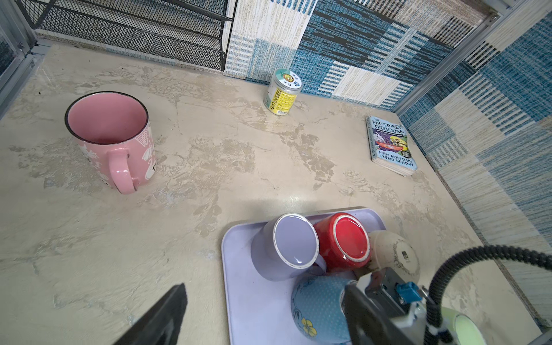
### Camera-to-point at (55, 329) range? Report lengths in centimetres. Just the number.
22.0

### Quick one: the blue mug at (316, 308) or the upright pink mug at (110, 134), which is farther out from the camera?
upright pink mug

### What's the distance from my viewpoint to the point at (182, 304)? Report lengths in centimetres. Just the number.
8.7

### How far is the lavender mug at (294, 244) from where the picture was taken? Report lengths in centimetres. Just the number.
27.5

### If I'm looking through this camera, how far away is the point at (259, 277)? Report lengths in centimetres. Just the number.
31.7

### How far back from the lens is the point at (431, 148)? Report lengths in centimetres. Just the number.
74.7

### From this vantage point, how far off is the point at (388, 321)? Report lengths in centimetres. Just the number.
6.5

